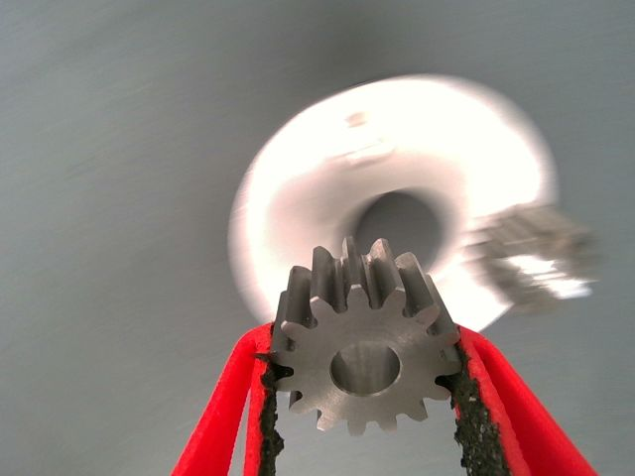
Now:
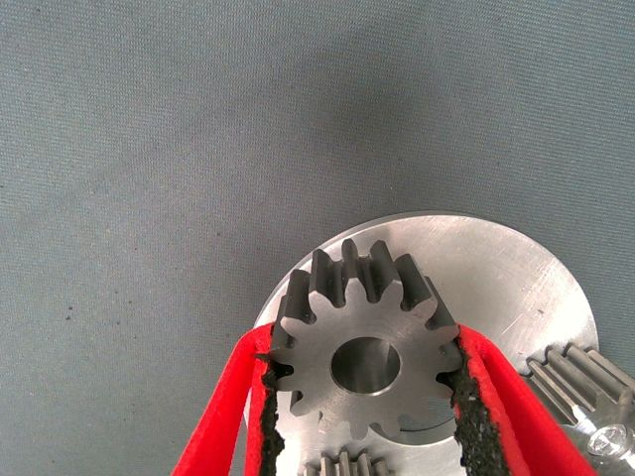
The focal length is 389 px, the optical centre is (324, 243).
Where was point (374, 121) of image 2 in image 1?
out of view
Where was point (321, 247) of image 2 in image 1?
[333, 97]
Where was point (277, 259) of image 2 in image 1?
[291, 109]
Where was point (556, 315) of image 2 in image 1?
[533, 173]
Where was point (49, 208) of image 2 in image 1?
[71, 44]
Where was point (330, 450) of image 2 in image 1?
hidden
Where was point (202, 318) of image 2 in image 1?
[220, 166]
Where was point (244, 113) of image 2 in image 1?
out of view
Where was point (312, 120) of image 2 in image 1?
out of view
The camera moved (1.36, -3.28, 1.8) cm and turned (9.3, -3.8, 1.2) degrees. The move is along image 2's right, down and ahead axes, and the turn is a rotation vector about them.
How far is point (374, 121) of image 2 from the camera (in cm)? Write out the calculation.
Same point in image 1: out of view, so can't triangulate
Depth by eye ≈ 12.9 cm
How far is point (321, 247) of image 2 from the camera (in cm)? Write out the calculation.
Same point in image 1: (333, 97)
Lens distortion: small
Corrected for the turn = (333, 97) rotated by (-9.3, 3.8, -1.2) degrees = (356, 165)
Disparity in y = 165 - 247 = -82 px
Pixels from centre = 165 - 243 = -78 px
Depth = (focal length * move down - pixels from centre * move ahead) / disparity = (389 * (-3.28) - (-78) * 1.8) / (-82) = (-1275.92 - (-140.4)) / (-82) = -1135.52 / (-82) = 13.8 cm
